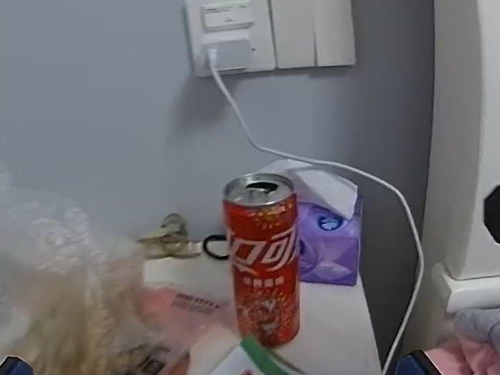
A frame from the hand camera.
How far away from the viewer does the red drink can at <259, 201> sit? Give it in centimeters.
about 30.9cm
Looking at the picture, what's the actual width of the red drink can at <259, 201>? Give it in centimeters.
about 5.2cm
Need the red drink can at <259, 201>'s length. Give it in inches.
about 5.7in
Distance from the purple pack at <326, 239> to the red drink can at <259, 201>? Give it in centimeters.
about 13.3cm
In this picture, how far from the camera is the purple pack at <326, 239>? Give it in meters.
about 0.415m
